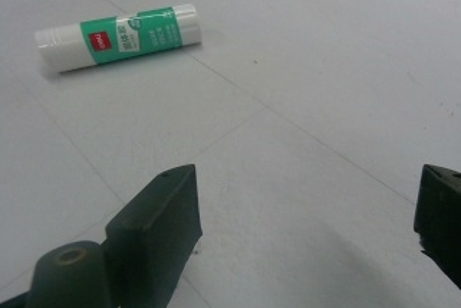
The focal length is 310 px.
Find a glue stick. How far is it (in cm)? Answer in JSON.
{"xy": [92, 42], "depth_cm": 19.2}
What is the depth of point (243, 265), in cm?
12.8
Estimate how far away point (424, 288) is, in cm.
12.4
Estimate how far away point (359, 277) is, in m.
0.127
